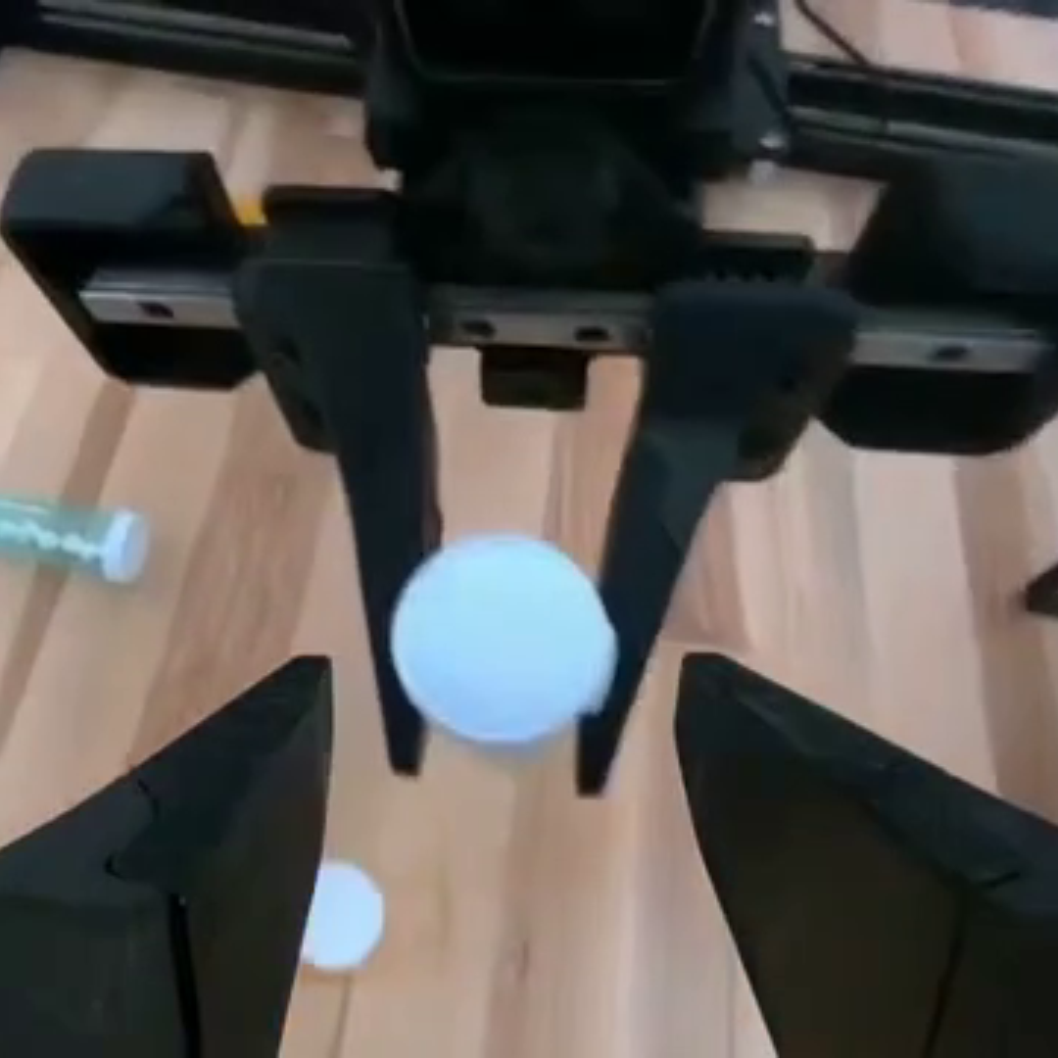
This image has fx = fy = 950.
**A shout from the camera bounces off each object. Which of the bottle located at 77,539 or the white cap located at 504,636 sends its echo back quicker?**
the white cap

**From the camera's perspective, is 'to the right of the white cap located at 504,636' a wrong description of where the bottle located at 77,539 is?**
yes

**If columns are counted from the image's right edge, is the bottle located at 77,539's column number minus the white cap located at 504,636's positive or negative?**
positive

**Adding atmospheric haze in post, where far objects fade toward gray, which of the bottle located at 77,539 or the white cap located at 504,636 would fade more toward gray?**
the bottle

